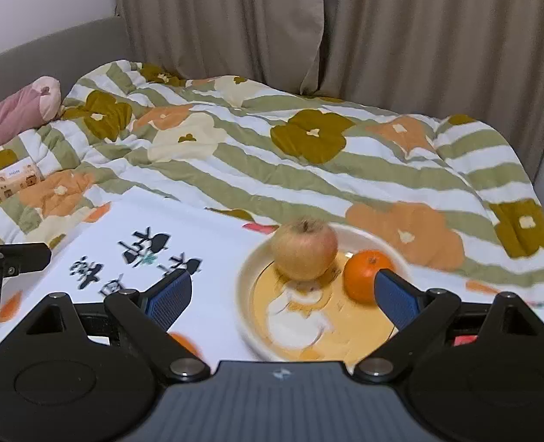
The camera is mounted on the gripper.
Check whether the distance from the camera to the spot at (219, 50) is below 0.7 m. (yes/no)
no
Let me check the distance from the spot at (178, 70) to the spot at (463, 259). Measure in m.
1.538 m
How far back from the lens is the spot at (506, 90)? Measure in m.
0.980 m
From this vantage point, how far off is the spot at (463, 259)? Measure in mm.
612 mm
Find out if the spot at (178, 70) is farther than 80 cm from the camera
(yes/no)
yes
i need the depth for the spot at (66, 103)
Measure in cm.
108.4 cm
